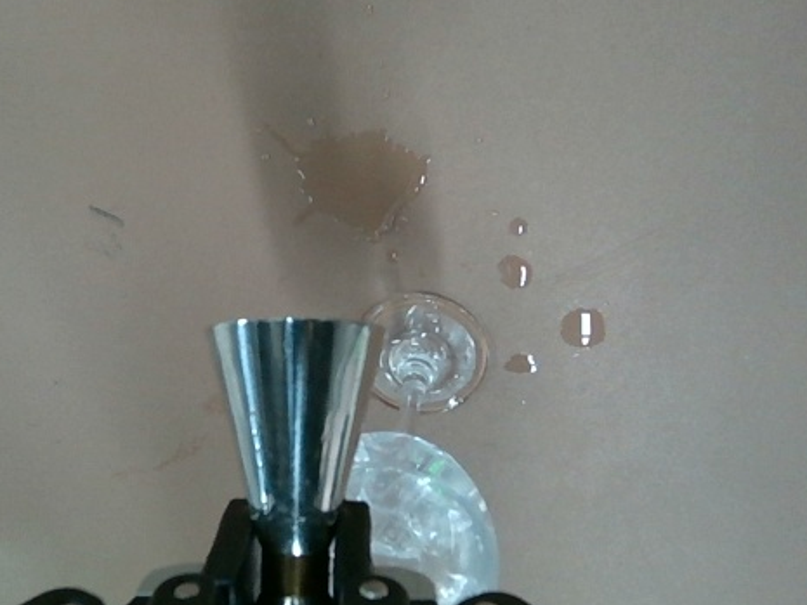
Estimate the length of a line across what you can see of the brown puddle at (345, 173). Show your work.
Actual size ≈ 4.3 cm
Opposite edges: (343, 225), (347, 135)
Size in pixels = sqrt((347 - 343)^2 + (225 - 135)^2) = 90 px
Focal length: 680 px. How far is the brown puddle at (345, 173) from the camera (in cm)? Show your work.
Distance = focal length * actual size / size in pixels = 680 * 4.3 / 90 = 32.5 cm
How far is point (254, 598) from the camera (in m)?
0.143
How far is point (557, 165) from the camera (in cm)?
29.4
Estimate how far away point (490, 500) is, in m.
0.378
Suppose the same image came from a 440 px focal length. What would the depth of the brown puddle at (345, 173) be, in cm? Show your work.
Distance = focal length * actual size / size in pixels = 440 * 4.3 / 90 = 21.0 cm
